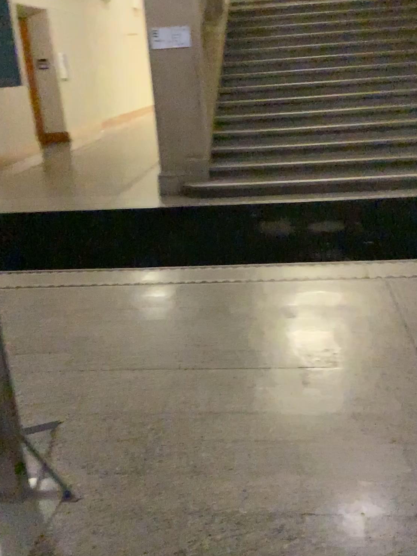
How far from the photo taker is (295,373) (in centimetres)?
286

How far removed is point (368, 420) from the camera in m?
2.44

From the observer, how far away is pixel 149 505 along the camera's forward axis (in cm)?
209

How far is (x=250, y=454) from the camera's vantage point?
230 cm

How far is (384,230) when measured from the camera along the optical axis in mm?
4860

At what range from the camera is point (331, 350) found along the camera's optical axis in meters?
3.04

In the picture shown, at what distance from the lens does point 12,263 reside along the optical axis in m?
4.81

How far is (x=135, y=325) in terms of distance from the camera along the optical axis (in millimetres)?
3536

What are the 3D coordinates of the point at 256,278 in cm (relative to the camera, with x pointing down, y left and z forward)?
(0, -33, 415)

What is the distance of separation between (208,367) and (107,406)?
0.55 meters

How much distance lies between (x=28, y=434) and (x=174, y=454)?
647mm

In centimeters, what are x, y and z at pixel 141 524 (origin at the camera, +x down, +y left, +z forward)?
(82, 23, 200)

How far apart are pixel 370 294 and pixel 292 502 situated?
192cm

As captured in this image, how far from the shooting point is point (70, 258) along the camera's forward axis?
482 cm

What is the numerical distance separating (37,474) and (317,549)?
1.08 metres

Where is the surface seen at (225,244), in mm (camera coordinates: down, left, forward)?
(-278, -138, 4886)
